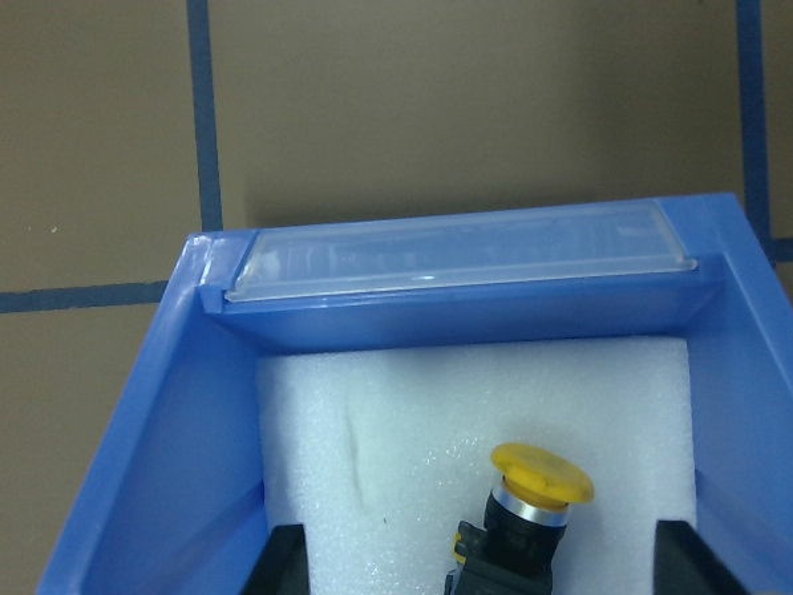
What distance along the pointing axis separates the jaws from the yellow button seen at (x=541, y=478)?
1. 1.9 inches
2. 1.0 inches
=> 1
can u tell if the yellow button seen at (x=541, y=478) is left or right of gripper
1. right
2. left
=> 1
